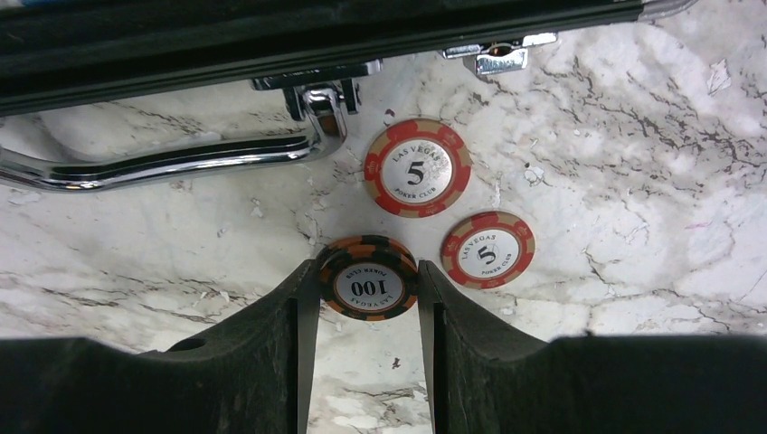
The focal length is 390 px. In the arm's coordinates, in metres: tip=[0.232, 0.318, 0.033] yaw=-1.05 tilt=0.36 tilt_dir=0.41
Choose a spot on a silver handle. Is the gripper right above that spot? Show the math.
Silver handle: at (33, 174)
Spot straight below the gripper: (371, 269)
Gap right in the image ≈ -0.108 m
Gap up in the image ≈ 0.042 m
Image right, in the arm's axes = (cos(yaw), sin(yaw)) = (cos(-1.05), sin(-1.05)) = (0.498, -0.867)
Image up, in the arm's axes = (-sin(yaw), cos(yaw)) = (0.867, 0.498)
Move = gap right × image right + gap up × image up = -0.108 × (0.498, -0.867) + 0.042 × (0.867, 0.498) = (-0.017, 0.115) m
Target = tip + move = (0.232, 0.318) + (-0.017, 0.115) = (0.215, 0.433) m
Distance to move = √((-0.017)² + 0.115²) = 0.116 m
Lined up (within 0.02 m)? 0.116 ≥ 0.02, so no
